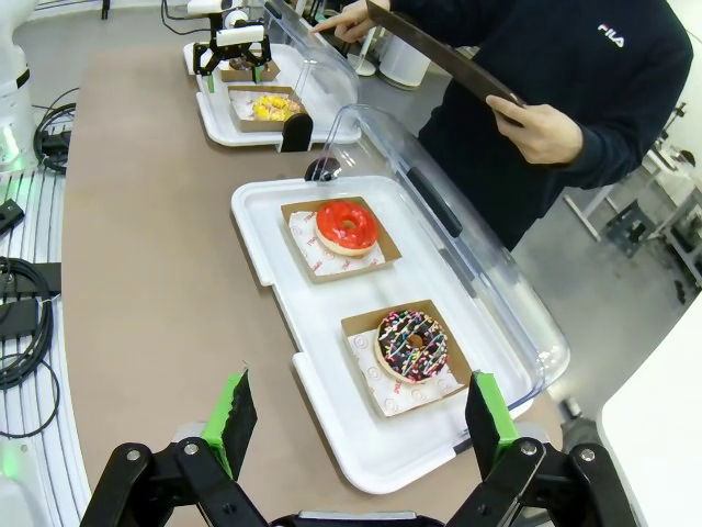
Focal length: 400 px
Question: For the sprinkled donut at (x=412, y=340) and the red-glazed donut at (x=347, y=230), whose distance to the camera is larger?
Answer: The red-glazed donut

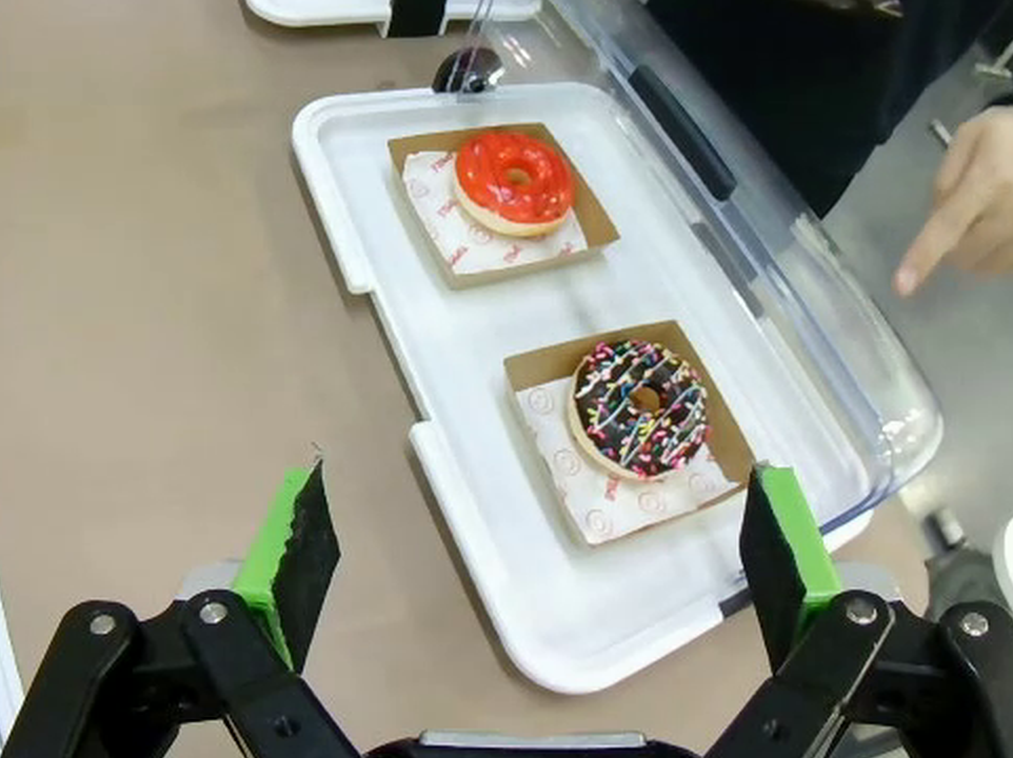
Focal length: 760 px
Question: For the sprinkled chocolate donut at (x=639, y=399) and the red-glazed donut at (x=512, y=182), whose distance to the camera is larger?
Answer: The red-glazed donut

